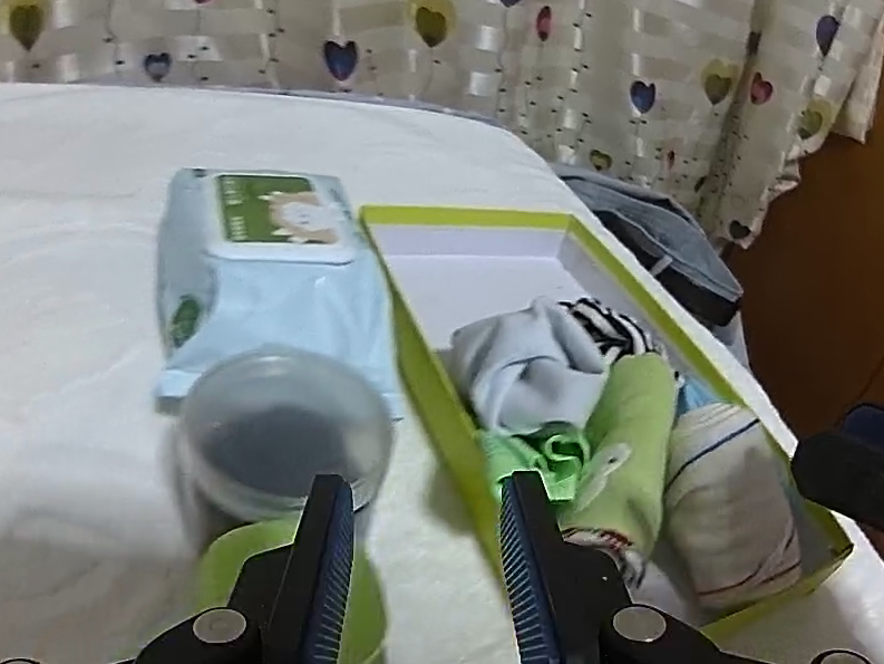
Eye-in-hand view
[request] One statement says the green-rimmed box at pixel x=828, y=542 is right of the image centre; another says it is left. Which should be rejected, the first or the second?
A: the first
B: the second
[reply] B: the second
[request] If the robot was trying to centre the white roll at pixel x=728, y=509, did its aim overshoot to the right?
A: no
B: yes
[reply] A: no
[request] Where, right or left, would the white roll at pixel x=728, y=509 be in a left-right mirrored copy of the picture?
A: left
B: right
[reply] A: left
